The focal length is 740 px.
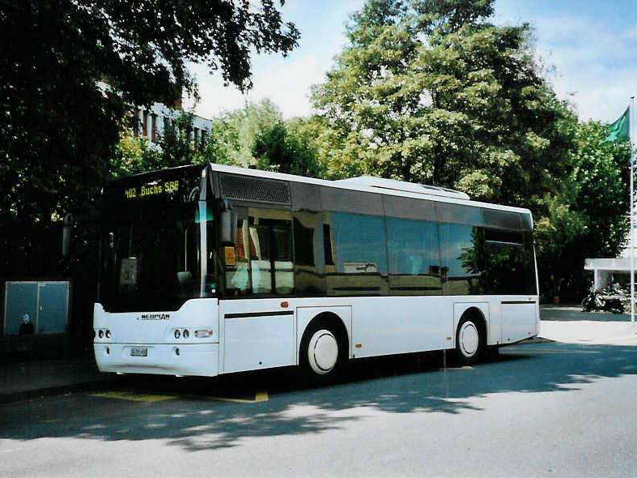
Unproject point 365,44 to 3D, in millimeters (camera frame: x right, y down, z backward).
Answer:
(1754, -7240, -27603)

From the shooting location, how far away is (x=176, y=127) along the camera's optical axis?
22626mm

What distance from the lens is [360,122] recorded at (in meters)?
27.5

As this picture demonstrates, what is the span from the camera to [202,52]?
1428cm

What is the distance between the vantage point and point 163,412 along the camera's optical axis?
28.1 ft

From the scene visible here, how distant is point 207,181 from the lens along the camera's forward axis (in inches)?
378

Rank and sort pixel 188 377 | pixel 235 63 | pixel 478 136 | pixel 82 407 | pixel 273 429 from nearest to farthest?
pixel 273 429 < pixel 82 407 < pixel 188 377 < pixel 235 63 < pixel 478 136

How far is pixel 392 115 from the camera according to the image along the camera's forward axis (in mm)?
26646

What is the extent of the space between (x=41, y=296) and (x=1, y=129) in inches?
130

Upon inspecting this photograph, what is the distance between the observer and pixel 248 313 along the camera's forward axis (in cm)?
972

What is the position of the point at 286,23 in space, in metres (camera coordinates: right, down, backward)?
(-0.64, -4.27, -14.71)

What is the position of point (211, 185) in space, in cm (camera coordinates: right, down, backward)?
(-138, -70, -958)

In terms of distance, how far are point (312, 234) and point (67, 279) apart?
653cm

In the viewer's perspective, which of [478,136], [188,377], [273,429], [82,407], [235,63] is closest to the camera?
[273,429]

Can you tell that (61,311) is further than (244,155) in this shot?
No

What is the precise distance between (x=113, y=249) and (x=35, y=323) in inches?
197

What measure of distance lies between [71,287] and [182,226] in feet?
21.1

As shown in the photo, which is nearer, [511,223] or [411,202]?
[411,202]

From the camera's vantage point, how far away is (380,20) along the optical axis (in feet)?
91.3

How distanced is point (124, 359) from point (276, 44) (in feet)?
24.6

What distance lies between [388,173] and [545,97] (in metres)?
6.80

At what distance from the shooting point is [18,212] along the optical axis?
579 inches

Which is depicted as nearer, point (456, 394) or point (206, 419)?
point (206, 419)
